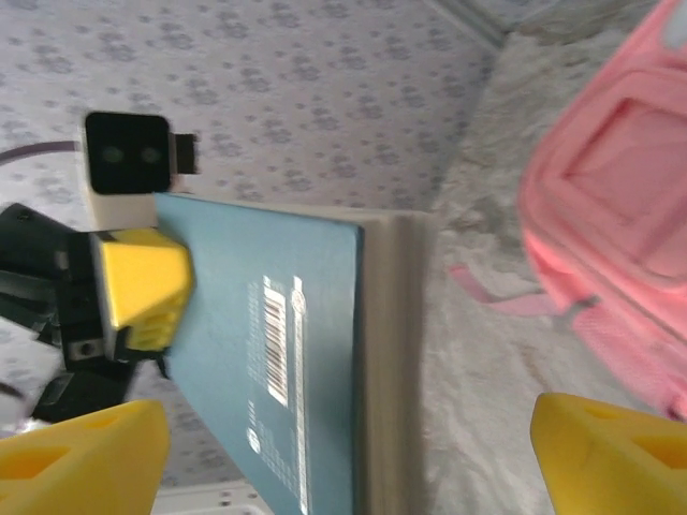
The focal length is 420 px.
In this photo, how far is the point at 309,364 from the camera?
0.096 meters

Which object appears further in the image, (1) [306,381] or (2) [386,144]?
(2) [386,144]

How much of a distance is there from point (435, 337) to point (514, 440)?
0.195 m

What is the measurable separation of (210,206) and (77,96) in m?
0.628

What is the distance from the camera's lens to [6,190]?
1.957ft

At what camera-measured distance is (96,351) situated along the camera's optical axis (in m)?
0.206

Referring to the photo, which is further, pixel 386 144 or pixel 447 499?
pixel 386 144

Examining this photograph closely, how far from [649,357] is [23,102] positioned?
2.556ft

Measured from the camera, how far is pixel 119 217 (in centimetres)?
21.7

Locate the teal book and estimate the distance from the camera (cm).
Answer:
(268, 343), 11.1 cm

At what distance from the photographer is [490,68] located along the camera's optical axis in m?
0.801

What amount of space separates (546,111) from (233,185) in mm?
482

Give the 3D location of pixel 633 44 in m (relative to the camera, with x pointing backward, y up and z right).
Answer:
(-0.326, 0.168, 0.227)

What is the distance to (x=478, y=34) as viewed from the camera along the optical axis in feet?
2.546

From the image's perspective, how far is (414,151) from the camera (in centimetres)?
78.1

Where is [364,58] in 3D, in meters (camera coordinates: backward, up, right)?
(-0.726, 0.348, 0.034)

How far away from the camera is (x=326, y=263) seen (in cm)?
8.6
